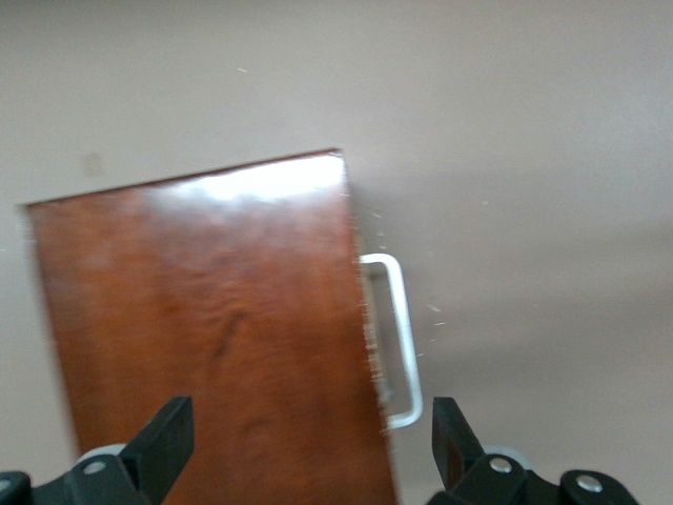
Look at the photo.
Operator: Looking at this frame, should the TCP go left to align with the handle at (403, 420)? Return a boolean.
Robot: false
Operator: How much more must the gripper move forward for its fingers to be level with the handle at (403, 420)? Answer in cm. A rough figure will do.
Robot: 25 centimetres
